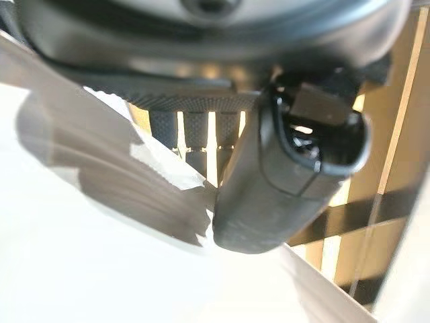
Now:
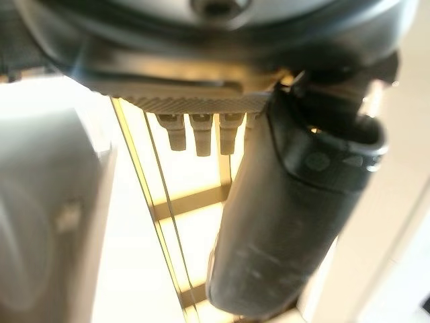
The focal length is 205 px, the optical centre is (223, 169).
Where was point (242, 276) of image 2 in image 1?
on the gripper
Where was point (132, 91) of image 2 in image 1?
on the gripper
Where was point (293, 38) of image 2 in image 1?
on the gripper
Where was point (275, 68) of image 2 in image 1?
on the gripper
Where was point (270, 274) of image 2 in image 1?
on the gripper
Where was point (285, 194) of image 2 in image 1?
on the gripper
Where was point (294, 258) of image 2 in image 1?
on the gripper
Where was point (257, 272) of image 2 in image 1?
on the gripper
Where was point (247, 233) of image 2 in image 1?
on the gripper
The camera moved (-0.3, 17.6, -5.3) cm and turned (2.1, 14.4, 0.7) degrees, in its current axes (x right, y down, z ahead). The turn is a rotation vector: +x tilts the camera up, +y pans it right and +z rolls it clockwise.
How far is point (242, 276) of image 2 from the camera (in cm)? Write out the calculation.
Match in image 1: it moves with the camera, so can't triangulate
Depth ≈ 8.2 cm
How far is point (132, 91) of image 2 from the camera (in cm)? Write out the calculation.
Match in image 1: it moves with the camera, so can't triangulate
Depth ≈ 6.2 cm
